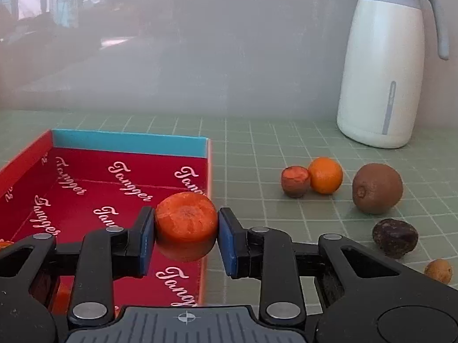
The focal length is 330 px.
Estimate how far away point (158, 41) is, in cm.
53.9
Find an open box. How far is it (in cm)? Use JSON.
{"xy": [116, 184], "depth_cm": 33.7}
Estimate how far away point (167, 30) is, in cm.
53.0
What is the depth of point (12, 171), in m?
0.254
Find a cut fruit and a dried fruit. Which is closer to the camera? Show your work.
Cut fruit: pixel (295, 181), depth ~ 30.9 cm
Dried fruit: pixel (395, 238), depth ~ 21.3 cm
Compare the depths: 21.3 < 30.9
Closer to the camera: dried fruit
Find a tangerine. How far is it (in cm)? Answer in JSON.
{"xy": [324, 174], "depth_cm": 31.2}
